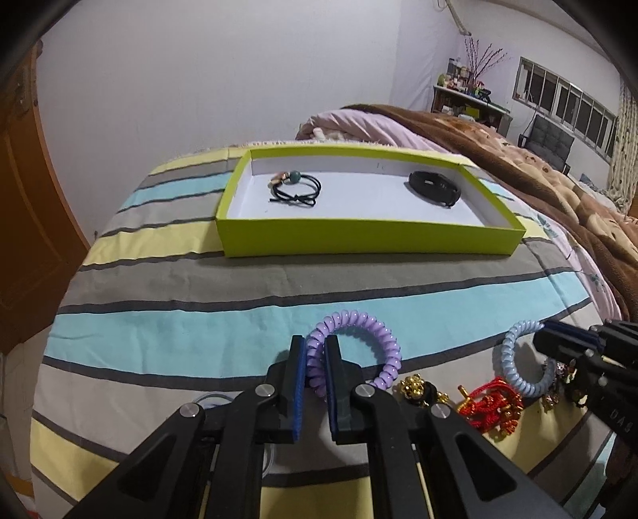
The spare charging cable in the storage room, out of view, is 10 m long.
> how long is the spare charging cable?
The spare charging cable is 10 m long.
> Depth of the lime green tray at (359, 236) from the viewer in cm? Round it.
17 centimeters
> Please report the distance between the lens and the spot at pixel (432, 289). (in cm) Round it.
17 centimeters
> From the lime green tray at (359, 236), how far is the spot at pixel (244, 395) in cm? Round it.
13 centimeters
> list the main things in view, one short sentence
A green-edged tray, coiled hair ties, a black wristband, a black cord with beads, red and gold trinkets, a striped cloth, a bed, a desk, a chair, a window, a wooden door and black gripper arms.
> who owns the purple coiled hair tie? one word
Unknown
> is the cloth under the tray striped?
Yes, the cloth has stripes.
